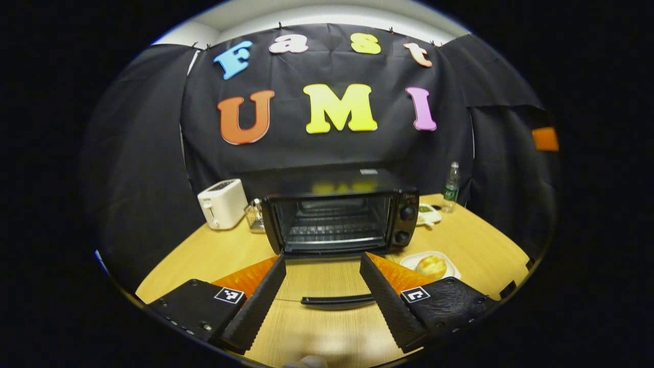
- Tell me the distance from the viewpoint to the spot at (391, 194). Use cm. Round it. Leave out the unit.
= 30
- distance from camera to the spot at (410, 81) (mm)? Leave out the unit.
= 620
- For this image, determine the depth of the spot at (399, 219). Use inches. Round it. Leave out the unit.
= 12
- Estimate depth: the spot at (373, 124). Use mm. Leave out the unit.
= 676
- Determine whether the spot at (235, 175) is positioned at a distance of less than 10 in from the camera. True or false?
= false
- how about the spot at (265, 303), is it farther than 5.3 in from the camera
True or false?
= false
